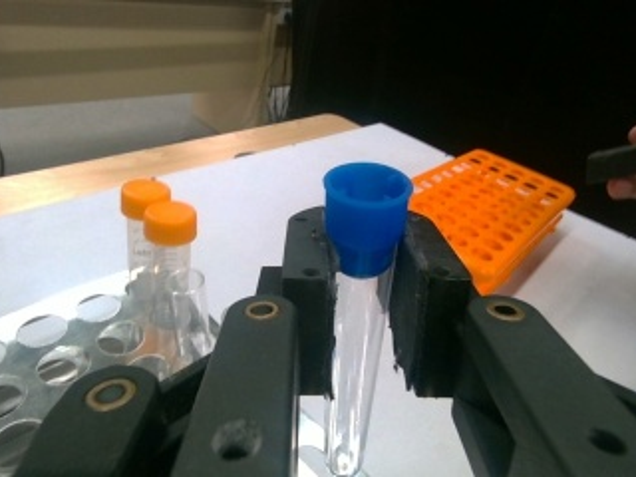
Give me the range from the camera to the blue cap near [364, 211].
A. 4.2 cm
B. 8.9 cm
B. 8.9 cm
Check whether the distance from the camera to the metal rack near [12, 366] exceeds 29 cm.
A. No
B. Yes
A. No
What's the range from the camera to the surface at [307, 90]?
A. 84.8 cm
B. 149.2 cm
B. 149.2 cm
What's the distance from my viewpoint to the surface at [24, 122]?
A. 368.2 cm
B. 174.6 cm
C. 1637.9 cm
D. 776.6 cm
B. 174.6 cm
